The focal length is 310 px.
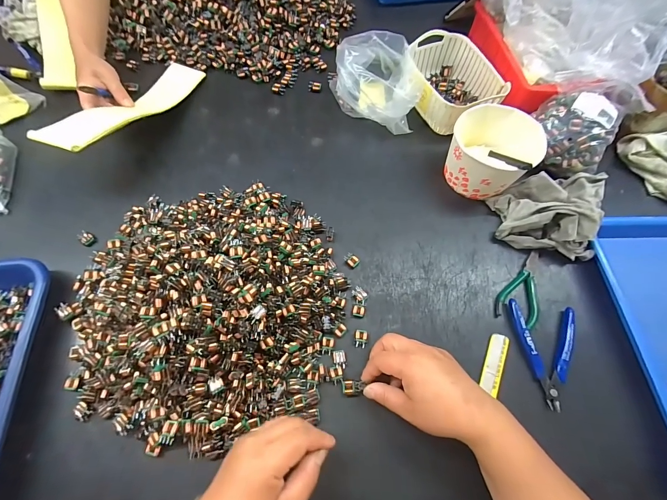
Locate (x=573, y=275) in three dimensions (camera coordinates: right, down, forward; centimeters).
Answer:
(32.5, 3.4, 42.1)

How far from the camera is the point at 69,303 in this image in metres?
0.37

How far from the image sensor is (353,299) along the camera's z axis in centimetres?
39.9

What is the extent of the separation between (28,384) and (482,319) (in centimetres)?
51.4

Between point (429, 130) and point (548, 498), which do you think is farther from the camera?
point (429, 130)

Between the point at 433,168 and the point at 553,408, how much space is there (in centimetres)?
34.8

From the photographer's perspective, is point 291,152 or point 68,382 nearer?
point 68,382

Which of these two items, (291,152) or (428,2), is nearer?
(291,152)

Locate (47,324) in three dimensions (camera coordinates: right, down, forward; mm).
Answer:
(-324, 84, 352)

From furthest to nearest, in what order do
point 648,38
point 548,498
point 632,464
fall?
point 648,38 → point 632,464 → point 548,498

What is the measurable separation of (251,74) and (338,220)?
32.8cm

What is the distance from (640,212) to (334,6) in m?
0.65

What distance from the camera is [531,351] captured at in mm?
365

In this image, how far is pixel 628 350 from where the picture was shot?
0.38 m

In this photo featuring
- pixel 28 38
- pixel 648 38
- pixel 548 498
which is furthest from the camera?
pixel 28 38

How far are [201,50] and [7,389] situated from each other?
1.865 ft

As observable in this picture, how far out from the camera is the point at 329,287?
388mm

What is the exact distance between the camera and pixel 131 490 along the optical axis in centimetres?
33.4

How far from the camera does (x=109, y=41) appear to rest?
568 millimetres

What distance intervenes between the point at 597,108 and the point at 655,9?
0.14 metres

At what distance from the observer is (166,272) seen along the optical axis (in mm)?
329

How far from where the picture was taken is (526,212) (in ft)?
1.38

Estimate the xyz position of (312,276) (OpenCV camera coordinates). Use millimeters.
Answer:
(-26, 32, 379)
